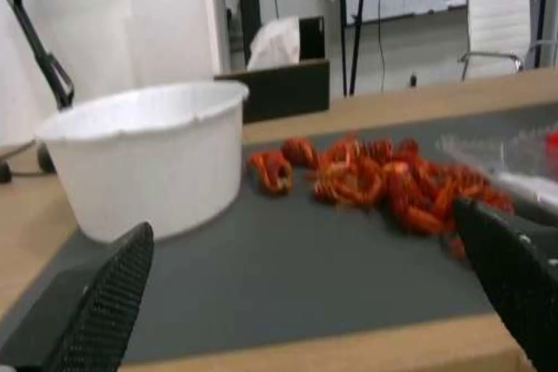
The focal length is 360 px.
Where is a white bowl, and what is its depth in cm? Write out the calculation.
Location: (150, 154)
Opposite edges: (61, 182), (240, 144)
Span in the image = √((240 - 61)² + (182 - 144)²) = 183 px
Actual span ≈ 17.5 cm
Depth = focal length × actual span / span in the image = 360 × 17.5 / 183 = 34.4 cm
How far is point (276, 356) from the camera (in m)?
0.22
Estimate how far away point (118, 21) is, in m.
0.73
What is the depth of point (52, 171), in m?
0.58
